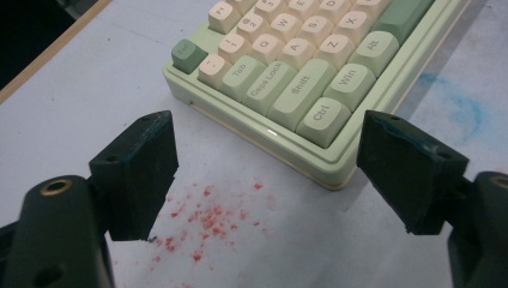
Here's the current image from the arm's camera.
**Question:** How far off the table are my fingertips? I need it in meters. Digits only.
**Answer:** 0.045

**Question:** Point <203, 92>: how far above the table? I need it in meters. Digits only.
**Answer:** 0.026

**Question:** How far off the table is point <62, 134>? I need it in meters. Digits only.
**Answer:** 0.000

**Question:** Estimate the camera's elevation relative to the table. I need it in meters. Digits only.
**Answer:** 0.133

